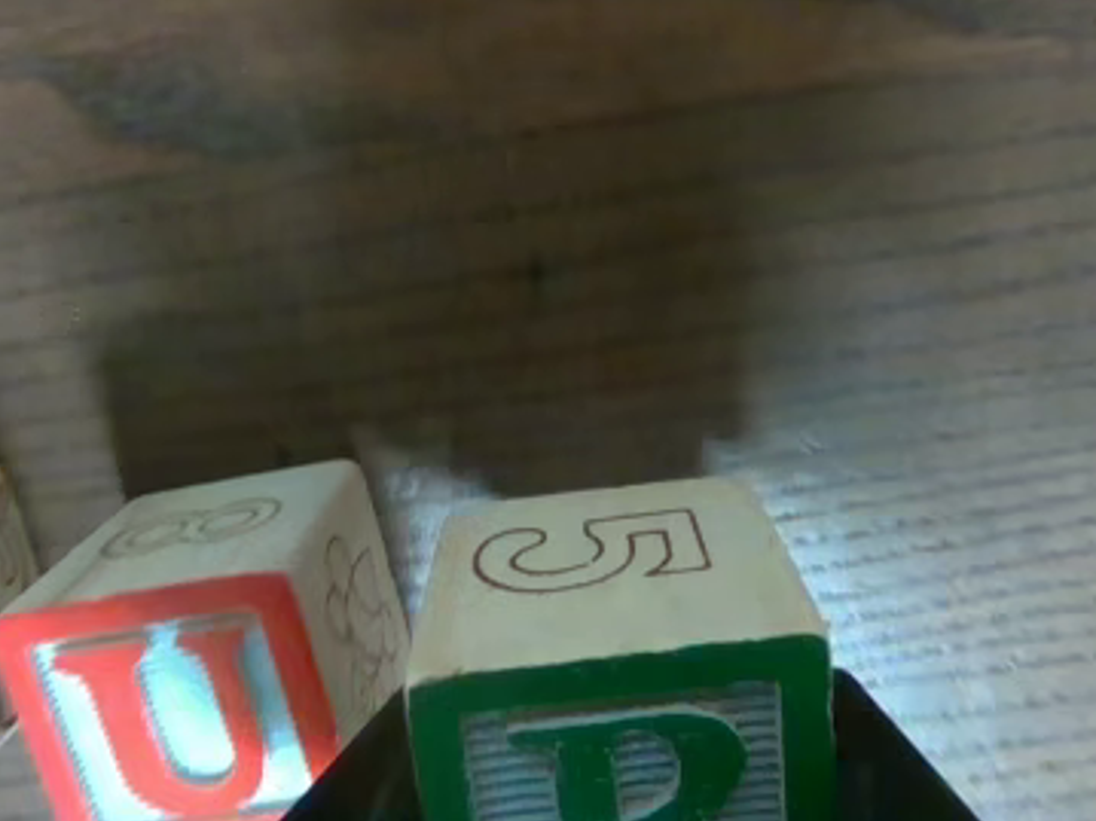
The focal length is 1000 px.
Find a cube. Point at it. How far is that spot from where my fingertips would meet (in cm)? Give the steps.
Where the fingertips would meet: pixel (602, 733), depth ≈ 9.5 cm
Cube: pixel (621, 737), depth ≈ 7.3 cm
Forward = object depth − fingertip depth = 7.3 − 9.5 = -2.2 cm
Right of the fingertips ≈ 0.2 cm
Down from the fingertips ≈ -0.8 cm
Distance = √(forward² + right² + down²) = √((-2.2)² + 0.2² + (-0.8)²) = 2.3 cm
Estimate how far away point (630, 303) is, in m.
0.116
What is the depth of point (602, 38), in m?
0.108
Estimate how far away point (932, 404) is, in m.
0.120
